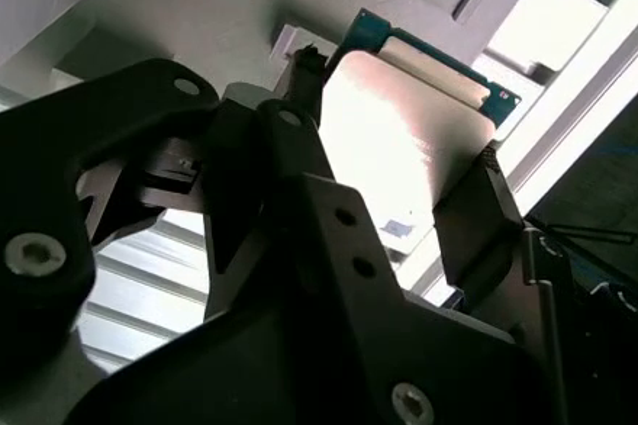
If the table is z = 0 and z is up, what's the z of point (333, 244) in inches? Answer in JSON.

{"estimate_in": 6.1}

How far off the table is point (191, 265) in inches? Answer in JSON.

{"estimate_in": 0.0}

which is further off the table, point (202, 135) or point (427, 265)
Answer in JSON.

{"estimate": "point (202, 135)"}

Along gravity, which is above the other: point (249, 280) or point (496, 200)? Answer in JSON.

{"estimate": "point (249, 280)"}

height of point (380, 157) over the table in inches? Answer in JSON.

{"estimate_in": 3.8}

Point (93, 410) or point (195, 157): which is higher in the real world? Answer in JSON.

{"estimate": "point (93, 410)"}

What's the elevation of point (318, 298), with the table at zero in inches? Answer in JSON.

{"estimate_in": 6.4}

